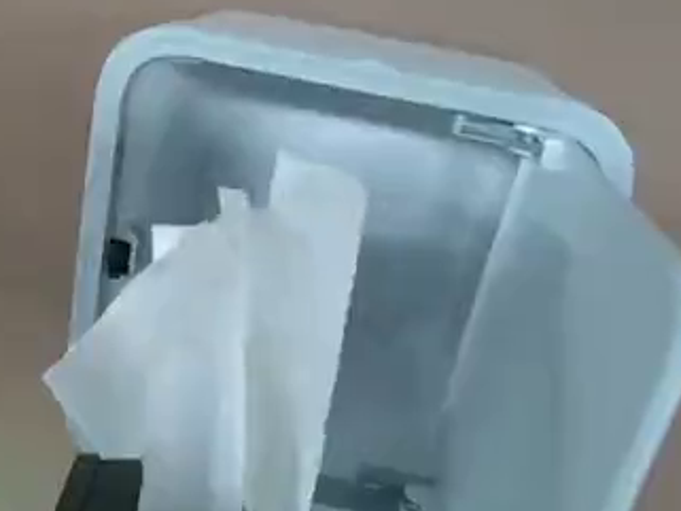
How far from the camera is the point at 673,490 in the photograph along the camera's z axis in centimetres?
39.7

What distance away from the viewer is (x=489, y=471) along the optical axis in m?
0.232

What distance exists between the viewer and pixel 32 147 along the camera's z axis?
1.175 feet

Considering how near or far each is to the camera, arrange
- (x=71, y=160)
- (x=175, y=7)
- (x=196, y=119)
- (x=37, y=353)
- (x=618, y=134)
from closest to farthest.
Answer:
(x=618, y=134), (x=196, y=119), (x=175, y=7), (x=71, y=160), (x=37, y=353)

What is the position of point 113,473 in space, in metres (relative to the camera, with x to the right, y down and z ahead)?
(-0.038, 0.036, 0.132)

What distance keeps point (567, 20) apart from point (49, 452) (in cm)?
32.0

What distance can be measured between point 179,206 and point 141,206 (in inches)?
0.55

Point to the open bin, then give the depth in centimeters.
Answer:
[164,75], 23.7 centimeters

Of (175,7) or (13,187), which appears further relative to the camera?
(13,187)

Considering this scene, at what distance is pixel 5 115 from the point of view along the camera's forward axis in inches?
13.92

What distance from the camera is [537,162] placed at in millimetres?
237

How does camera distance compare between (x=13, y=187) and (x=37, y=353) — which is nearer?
(x=13, y=187)

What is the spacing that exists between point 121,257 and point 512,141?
121 mm

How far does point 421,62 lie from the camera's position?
262 mm

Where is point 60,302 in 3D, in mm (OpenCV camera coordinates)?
(-136, 23, 385)

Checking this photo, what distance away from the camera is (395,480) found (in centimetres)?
29.3

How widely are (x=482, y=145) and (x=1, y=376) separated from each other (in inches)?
10.96

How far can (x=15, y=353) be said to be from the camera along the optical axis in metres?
0.397
